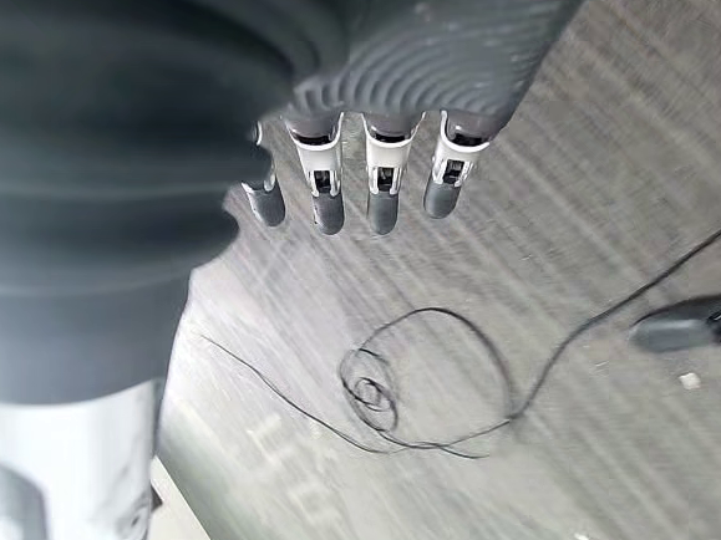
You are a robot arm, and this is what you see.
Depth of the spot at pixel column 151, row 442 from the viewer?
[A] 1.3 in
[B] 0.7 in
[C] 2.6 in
C
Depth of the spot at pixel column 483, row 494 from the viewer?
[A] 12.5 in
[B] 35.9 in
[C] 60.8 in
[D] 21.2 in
B
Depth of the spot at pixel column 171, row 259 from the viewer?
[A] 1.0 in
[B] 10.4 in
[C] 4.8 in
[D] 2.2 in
D
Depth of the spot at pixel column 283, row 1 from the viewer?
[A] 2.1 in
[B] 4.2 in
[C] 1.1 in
A
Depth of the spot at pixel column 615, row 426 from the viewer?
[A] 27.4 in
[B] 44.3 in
A
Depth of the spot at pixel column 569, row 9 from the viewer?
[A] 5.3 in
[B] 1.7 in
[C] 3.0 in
C
